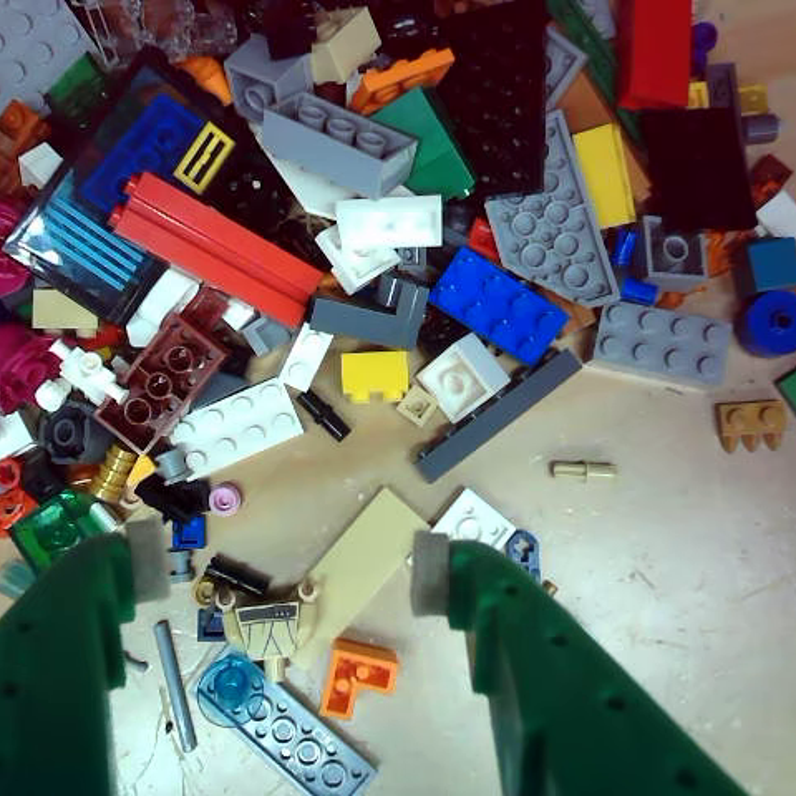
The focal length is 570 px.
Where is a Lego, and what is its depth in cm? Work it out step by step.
Position in the image: (546, 232)
Edges: (494, 233), (592, 204)
Apparent size = √((592 − 494)² + (233 − 204)²) = 102 px
Real size ≈ 3.5 cm
Distance from the camera = focal length × real size ÷ apparent size = 570 × 3.5 ÷ 102 = 19.6 cm
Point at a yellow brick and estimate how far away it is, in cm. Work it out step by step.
Position in the image: (602, 161)
Edges: (595, 129), (616, 226)
Apparent size = √((616 − 595)² + (226 − 129)²) = 99 px
Real size ≈ 3.7 cm
Distance from the camera = focal length × real size ÷ apparent size = 570 × 3.7 ÷ 99 = 21.3 cm
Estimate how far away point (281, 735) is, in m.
0.236
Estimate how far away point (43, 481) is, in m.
0.232
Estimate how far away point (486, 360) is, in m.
0.217
